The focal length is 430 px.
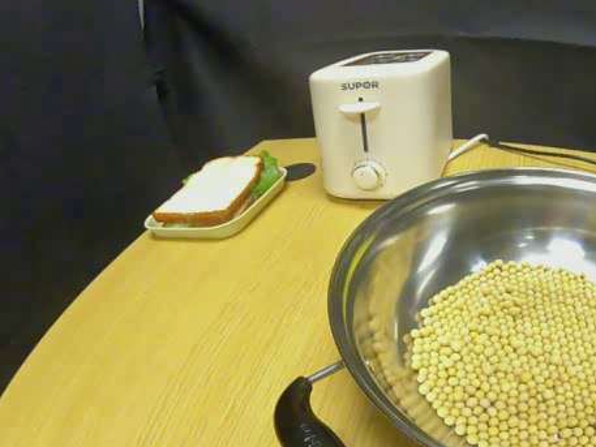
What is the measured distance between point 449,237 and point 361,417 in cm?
14.9

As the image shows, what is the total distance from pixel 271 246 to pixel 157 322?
131 millimetres

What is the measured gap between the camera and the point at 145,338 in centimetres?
31.8

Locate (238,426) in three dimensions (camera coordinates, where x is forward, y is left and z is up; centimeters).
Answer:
(22.0, 4.4, -12.9)

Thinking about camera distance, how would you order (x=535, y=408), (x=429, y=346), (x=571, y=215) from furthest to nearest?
1. (x=571, y=215)
2. (x=429, y=346)
3. (x=535, y=408)

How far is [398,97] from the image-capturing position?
1.168ft

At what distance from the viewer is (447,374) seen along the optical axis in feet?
0.65

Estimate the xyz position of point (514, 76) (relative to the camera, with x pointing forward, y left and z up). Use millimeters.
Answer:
(565, -306, 285)

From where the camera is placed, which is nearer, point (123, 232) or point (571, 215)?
point (571, 215)

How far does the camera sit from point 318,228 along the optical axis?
40.3 centimetres

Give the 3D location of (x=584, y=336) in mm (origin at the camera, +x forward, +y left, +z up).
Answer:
(192, -166, -71)

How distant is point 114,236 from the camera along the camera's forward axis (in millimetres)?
724

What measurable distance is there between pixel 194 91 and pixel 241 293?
0.57 m

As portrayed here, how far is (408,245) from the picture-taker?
26.2cm

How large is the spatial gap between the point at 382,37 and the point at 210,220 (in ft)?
1.43

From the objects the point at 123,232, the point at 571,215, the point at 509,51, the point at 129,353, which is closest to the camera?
the point at 571,215

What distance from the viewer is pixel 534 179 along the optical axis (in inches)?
10.49

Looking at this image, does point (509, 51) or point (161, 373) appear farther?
point (509, 51)

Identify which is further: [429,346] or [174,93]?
[174,93]

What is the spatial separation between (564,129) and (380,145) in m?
0.40

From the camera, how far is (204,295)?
350mm

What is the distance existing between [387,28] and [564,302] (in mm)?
572

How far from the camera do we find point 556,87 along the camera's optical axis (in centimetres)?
54.3
